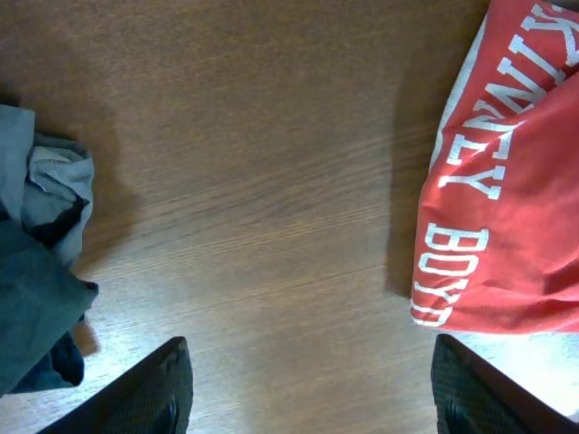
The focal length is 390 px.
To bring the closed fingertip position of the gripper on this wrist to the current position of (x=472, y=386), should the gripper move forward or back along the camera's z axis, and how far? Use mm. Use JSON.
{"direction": "back", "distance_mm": 25}

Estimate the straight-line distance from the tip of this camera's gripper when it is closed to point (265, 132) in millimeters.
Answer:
200

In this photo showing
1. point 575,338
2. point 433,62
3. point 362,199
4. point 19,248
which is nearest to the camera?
point 19,248

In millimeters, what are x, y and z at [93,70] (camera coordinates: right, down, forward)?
(-123, -92, 254)

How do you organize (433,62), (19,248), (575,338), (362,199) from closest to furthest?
(19,248) → (433,62) → (362,199) → (575,338)

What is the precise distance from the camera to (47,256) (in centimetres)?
24.5

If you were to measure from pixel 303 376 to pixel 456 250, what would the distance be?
179mm

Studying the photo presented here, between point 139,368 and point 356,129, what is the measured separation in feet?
0.749

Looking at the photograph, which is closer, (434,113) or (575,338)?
(434,113)

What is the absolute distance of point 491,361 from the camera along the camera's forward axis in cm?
35.6

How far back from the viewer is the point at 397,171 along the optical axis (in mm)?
285

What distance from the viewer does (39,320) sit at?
0.827 ft

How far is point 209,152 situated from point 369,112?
0.114 metres

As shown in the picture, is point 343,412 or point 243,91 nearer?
point 243,91

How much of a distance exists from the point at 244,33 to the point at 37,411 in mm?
356

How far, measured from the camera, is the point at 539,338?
1.147 ft

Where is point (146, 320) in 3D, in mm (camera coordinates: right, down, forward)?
(-114, 83, 321)

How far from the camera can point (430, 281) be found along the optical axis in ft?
0.945

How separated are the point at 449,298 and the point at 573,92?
16.3 centimetres

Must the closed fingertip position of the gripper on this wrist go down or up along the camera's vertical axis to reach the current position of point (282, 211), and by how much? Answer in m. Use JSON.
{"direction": "up", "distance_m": 0.038}

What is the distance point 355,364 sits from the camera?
13.72 inches

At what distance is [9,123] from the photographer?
0.235m

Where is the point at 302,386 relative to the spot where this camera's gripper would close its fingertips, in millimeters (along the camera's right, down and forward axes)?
(6, 120, 260)

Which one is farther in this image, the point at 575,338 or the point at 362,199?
the point at 575,338

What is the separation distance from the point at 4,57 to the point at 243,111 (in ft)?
0.482

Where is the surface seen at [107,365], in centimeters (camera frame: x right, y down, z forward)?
(-15.2, 12.5, 33.6)

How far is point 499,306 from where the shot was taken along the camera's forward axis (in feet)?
0.960
